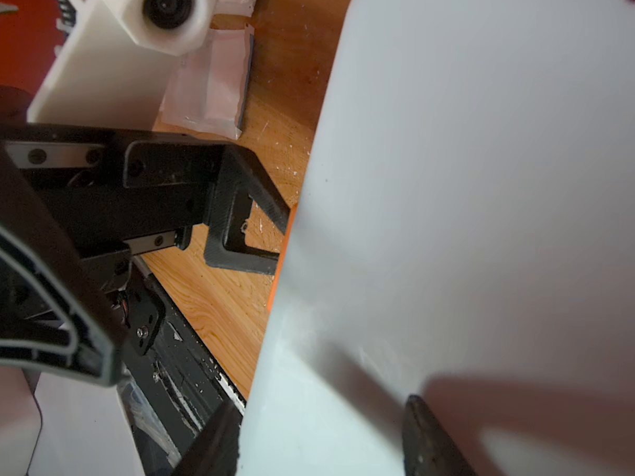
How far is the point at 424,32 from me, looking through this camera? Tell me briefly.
The estimated depth of the point at 424,32 from the camera is 90 millimetres.

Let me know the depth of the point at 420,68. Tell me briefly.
The camera sees the point at 420,68 at a depth of 91 millimetres.

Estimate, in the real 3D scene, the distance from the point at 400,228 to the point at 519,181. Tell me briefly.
The point at 400,228 and the point at 519,181 are 31 millimetres apart.

